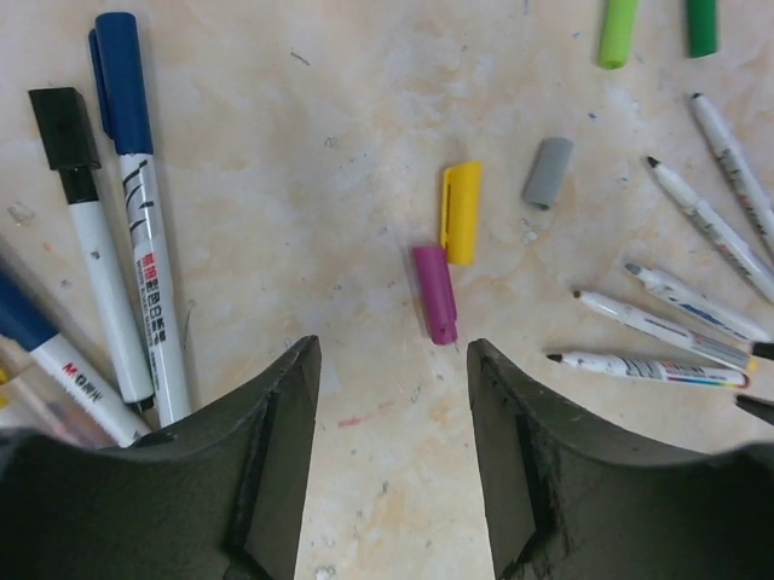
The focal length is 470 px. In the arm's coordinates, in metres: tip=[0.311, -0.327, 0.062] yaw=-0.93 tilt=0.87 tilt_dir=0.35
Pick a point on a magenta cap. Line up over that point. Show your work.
Magenta cap: at (428, 256)
Spot straight below the gripper: (362, 333)
Gap right in the picture ≈ 0.024 m
Gap up in the picture ≈ 0.030 m
Picture right, in the arm's axes = (cos(yaw), sin(yaw)) = (cos(-0.93), sin(-0.93)) = (0.598, -0.802)
Picture up, in the arm's axes = (-sin(yaw), cos(yaw)) = (0.802, 0.598)
Move = gap right × picture right + gap up × picture up = 0.024 × (0.598, -0.802) + 0.030 × (0.802, 0.598) = (0.038, -0.001) m
Target = tip + move = (0.311, -0.327) + (0.038, -0.001) = (0.349, -0.328) m
Length of the move = √(0.038² + (-0.001)²) = 0.038 m
Lined up already (within 0.02 m)? 0.038 ≥ 0.02, so no
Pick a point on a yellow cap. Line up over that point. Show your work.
Yellow cap: at (461, 178)
Spot straight below the gripper: (362, 333)
Gap right in the picture ≈ 0.037 m
Gap up in the picture ≈ 0.061 m
Picture right, in the arm's axes = (cos(yaw), sin(yaw)) = (cos(-0.93), sin(-0.93)) = (0.598, -0.802)
Picture up, in the arm's axes = (-sin(yaw), cos(yaw)) = (0.802, 0.598)
Move = gap right × picture right + gap up × picture up = 0.037 × (0.598, -0.802) + 0.061 × (0.802, 0.598) = (0.071, 0.007) m
Target = tip + move = (0.311, -0.327) + (0.071, 0.007) = (0.382, -0.320) m
Length of the move = √(0.071² + 0.007²) = 0.071 m
Lined up already (within 0.02 m)? 0.071 ≥ 0.02, so no
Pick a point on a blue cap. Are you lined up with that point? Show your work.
Blue cap: at (114, 42)
Spot straight below the gripper: (362, 333)
Gap right in the picture ≈ -0.082 m
Gap up in the picture ≈ 0.095 m
Picture right, in the arm's axes = (cos(yaw), sin(yaw)) = (cos(-0.93), sin(-0.93)) = (0.598, -0.802)
Picture up, in the arm's axes = (-sin(yaw), cos(yaw)) = (0.802, 0.598)
Move = gap right × picture right + gap up × picture up = -0.082 × (0.598, -0.802) + 0.095 × (0.802, 0.598) = (0.027, 0.123) m
Target = tip + move = (0.311, -0.327) + (0.027, 0.123) = (0.338, -0.204) m
Length of the move = √(0.027² + 0.123²) = 0.126 m
Lined up (within 0.02 m)? 0.126 ≥ 0.02, so no
